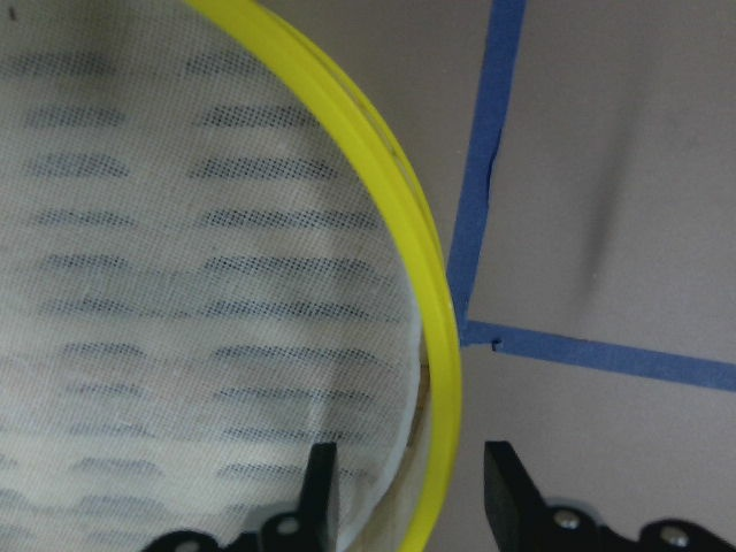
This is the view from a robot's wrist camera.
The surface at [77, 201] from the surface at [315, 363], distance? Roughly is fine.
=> 91 millimetres
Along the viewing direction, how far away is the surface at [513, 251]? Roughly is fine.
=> 175 millimetres
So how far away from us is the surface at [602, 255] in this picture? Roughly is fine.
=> 173 millimetres
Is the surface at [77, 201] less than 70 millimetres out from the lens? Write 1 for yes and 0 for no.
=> 0
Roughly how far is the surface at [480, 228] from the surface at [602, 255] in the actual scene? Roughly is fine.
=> 41 millimetres
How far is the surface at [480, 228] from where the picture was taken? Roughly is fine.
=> 174 millimetres
